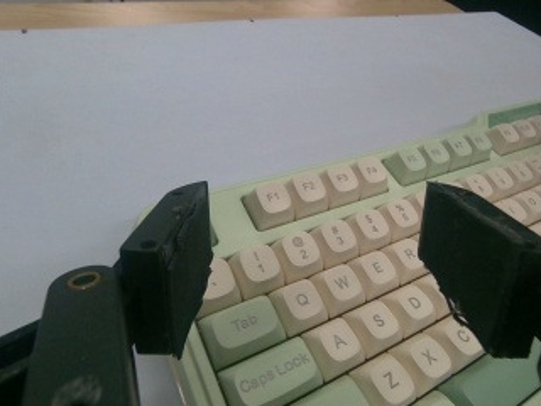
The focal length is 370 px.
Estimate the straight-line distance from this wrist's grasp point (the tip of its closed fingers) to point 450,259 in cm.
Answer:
4.1

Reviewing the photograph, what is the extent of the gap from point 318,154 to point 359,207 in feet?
0.258

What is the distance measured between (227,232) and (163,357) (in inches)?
2.19

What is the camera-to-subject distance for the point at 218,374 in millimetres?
120

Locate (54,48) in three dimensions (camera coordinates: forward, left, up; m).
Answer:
(0.282, 0.164, 0.118)

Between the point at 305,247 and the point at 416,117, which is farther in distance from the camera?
the point at 416,117

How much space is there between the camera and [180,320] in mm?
76

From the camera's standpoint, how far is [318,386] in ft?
0.401

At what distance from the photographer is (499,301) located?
7.1 cm

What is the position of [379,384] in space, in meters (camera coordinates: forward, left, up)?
(0.121, -0.037, -0.061)

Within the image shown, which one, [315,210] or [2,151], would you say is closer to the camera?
[315,210]

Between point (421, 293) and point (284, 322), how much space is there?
0.059 m

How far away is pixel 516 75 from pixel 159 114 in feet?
1.241

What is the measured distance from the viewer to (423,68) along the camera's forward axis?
0.362 m

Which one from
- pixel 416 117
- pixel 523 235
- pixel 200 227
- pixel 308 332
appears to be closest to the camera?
pixel 523 235

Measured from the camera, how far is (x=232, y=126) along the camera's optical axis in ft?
0.826

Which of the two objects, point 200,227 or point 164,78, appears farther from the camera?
point 164,78

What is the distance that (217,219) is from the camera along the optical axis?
0.522ft

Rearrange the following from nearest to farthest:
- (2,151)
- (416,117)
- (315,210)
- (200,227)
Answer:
(200,227) → (315,210) → (2,151) → (416,117)

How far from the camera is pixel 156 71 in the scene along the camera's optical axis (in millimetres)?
282

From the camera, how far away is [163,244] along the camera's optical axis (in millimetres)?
71

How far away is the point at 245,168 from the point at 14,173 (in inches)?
4.90

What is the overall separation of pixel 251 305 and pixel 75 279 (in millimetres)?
71

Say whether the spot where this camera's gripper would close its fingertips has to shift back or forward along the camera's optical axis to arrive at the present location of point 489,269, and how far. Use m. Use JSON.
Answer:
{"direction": "back", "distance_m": 0.037}

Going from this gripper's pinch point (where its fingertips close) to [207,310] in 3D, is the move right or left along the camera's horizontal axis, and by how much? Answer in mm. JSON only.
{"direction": "left", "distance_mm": 35}

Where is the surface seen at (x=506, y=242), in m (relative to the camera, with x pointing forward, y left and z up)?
(0.070, -0.046, -0.008)

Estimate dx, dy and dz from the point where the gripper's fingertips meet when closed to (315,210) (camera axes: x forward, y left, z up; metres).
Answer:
(0.057, -0.008, -0.001)
